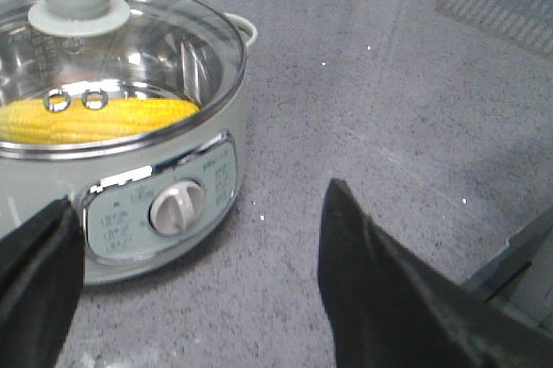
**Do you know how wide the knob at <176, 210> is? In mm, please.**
The knob at <176, 210>: about 38 mm.

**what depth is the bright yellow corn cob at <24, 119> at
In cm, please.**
Maybe 39.8 cm.

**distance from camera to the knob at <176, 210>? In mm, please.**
Roughly 323 mm.

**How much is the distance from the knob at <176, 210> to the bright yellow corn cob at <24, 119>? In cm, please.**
Just about 15.3 cm.

